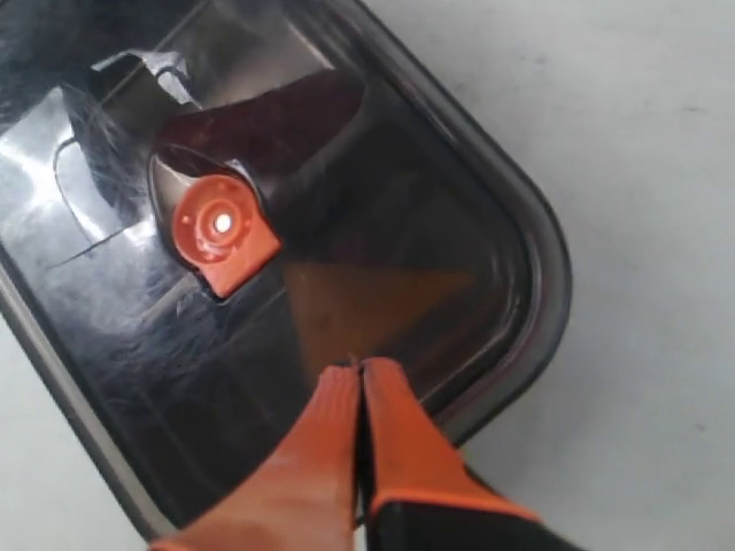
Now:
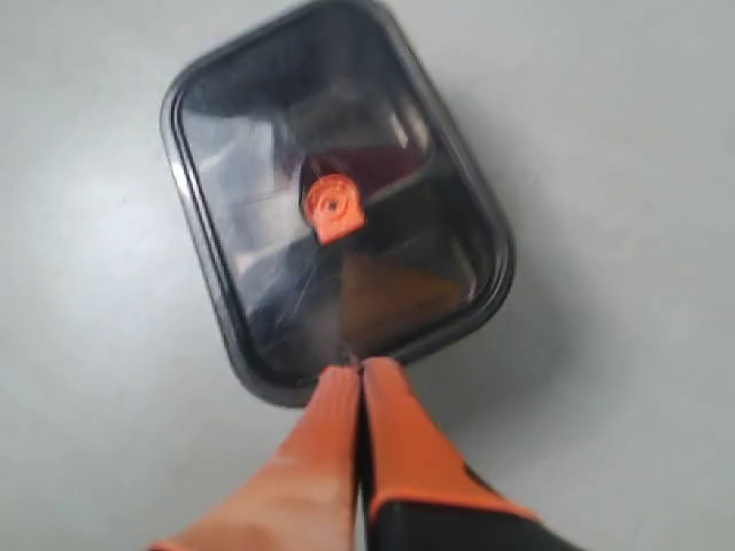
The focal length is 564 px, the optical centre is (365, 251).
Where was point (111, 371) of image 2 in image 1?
[24, 491]
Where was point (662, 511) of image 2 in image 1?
out of view
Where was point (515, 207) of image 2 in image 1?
[503, 124]
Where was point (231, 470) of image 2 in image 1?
out of view
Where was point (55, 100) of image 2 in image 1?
out of view
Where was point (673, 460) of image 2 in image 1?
out of view
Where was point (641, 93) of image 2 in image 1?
out of view
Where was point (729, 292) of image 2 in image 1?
out of view
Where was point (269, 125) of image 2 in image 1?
[67, 120]
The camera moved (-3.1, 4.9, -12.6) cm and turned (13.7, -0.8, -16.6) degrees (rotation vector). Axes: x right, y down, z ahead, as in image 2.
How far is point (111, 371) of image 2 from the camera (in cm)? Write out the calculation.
Match in image 1: (24, 491)
Lens distortion: small
Corrected for the turn = (24, 491) rotated by (-13.7, 0.8, 16.6) degrees = (-86, 539)
Disparity in x = -86 − 111 = -197 px
Pixels from centre = -86 − 365 = -451 px
Depth = (focal length × move right − pixels from centre × move ahead) / disparity = (564 × (-3.1) − (-451) × (-12.6)) / (-197) = (-1748.4 − 5682.6) / (-197) = -7431 / (-197) = 37.7 cm
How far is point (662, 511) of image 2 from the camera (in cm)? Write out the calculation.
Match in image 1: out of view, so can't triangulate
Depth ≈ 28.5 cm
